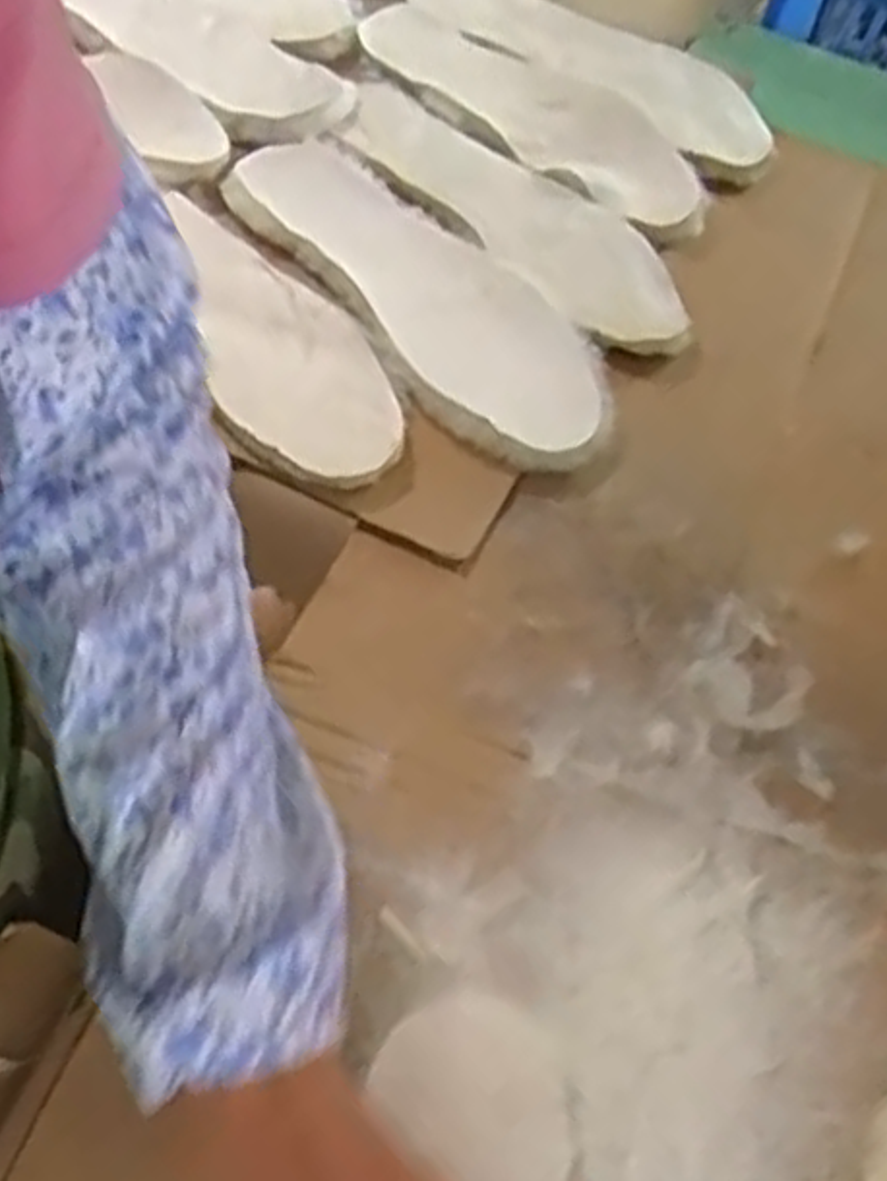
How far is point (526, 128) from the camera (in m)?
0.830
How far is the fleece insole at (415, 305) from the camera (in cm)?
71.2
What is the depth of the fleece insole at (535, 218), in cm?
77.1
